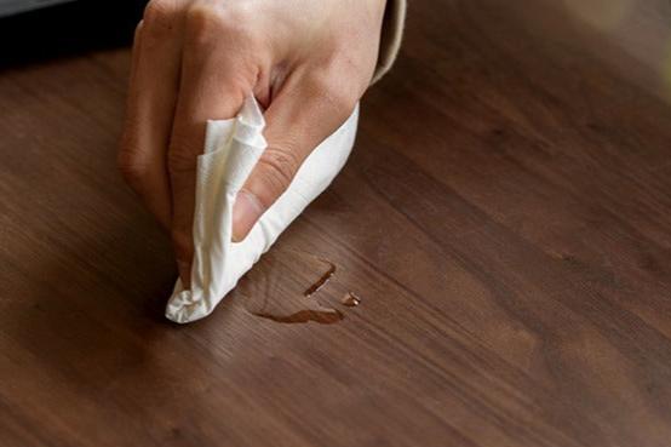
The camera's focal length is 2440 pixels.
[INFO] the white tissue @ x=219, y=205 camera depth: 30.1 inches.
[INFO] the white tissue @ x=219, y=205 ↔ the liquid spill @ x=296, y=290 distance: 1.6 inches.
